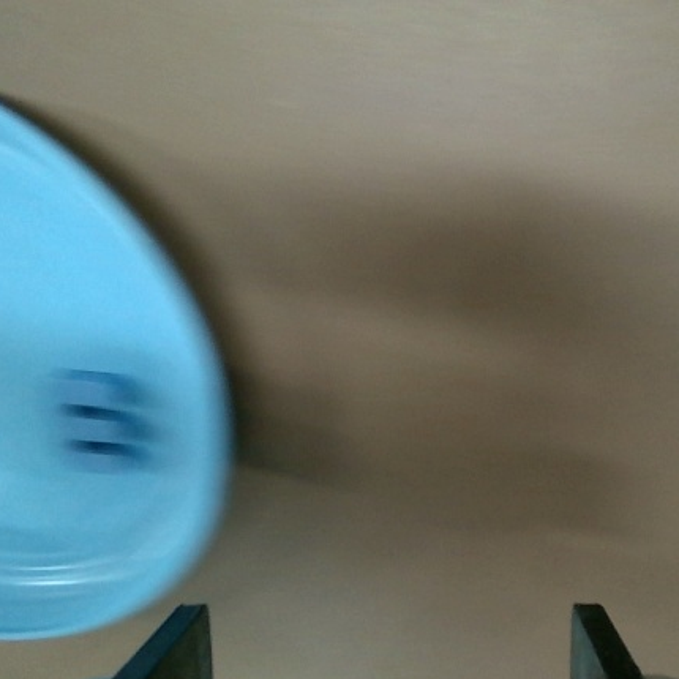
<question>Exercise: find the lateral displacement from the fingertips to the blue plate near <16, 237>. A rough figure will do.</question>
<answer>The left-right offset of the blue plate near <16, 237> with respect to the end effector is 12 centimetres to the left.</answer>
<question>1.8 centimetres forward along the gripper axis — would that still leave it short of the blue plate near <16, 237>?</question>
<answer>Yes.</answer>
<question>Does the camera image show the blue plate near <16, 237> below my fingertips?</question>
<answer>No.</answer>
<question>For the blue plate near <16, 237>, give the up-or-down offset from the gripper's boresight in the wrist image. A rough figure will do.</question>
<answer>To bring the jaws onto the blue plate near <16, 237> vertically in the wrist view, the gripper should travel 11 centimetres up.</answer>
